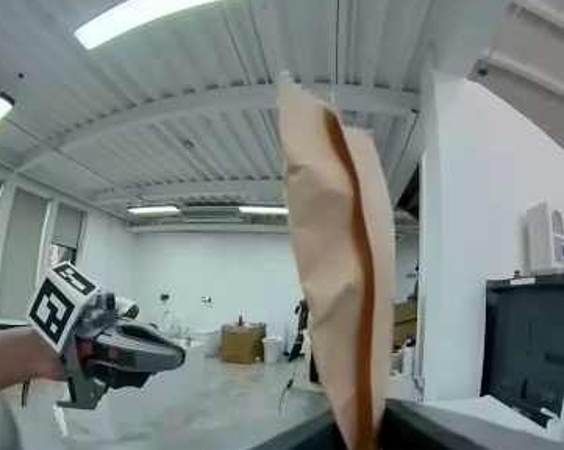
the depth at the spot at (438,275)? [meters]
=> 0.906 meters
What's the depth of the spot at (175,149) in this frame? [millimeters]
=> 3189 millimeters
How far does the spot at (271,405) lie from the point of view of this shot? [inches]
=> 85.9 inches
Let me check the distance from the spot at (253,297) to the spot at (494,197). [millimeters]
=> 4208 millimeters
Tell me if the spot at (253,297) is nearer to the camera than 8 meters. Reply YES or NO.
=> YES
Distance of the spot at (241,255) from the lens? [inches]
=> 190.5 inches
